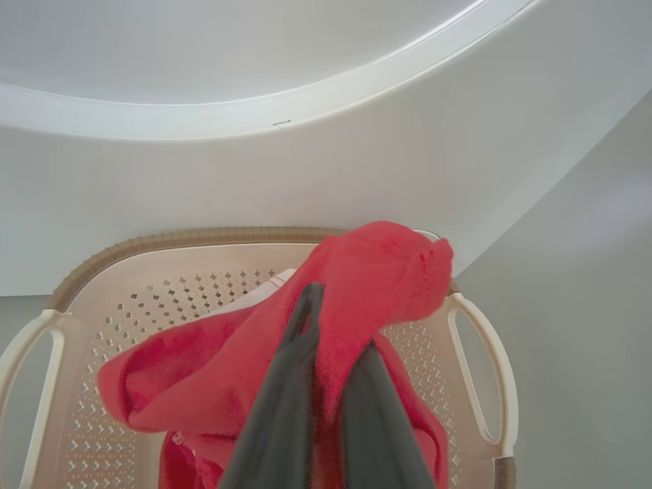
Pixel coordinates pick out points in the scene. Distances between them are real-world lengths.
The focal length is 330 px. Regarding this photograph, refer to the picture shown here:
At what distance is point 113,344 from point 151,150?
0.155 meters

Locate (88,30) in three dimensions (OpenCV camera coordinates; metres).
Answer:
(-0.105, -0.094, 0.144)

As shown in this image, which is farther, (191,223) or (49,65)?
(191,223)

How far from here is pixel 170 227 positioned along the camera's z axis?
0.233m

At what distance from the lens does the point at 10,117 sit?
15.6cm

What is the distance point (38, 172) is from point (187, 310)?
149 mm

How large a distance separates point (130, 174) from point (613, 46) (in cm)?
26.4

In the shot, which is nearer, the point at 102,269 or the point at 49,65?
the point at 49,65

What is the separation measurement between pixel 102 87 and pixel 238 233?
11.4 centimetres

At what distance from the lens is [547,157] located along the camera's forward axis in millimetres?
217

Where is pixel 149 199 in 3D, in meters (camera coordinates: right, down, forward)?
(-0.110, -0.028, 0.207)

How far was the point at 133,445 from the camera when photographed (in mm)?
227

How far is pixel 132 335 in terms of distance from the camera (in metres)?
0.258

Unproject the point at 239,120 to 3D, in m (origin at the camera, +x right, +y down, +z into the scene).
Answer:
(-0.045, -0.064, 0.173)

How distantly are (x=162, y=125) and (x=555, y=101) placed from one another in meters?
0.212

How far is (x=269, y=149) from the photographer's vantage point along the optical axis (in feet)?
0.604

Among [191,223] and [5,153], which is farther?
[191,223]

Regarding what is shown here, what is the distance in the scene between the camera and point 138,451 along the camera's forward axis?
0.227 meters

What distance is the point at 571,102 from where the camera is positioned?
0.603ft

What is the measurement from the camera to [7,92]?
6.10 inches
